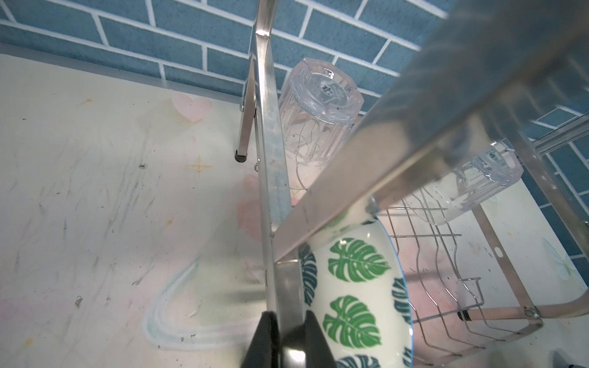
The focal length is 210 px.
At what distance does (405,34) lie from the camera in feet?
0.960

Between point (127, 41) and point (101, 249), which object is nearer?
point (101, 249)

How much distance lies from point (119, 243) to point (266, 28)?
22.3cm

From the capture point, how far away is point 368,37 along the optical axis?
0.960ft

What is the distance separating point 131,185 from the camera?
0.752ft

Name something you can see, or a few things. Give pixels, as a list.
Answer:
- leaf bowl [356,296]

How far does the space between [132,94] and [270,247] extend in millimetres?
315

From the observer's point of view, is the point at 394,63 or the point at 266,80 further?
the point at 394,63

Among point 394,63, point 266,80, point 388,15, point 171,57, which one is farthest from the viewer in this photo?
point 394,63

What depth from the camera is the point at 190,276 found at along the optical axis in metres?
0.212

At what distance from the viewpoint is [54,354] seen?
0.527ft

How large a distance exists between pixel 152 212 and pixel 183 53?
22.1 cm

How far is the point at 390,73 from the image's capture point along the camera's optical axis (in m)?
0.342

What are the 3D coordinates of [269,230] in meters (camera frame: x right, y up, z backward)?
(-0.007, -0.012, -0.088)

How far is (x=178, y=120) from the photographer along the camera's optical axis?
0.281 m

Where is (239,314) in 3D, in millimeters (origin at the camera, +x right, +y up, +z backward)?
(-48, -108, -211)

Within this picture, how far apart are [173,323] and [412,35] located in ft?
1.460

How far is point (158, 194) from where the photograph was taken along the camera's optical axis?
0.768 feet
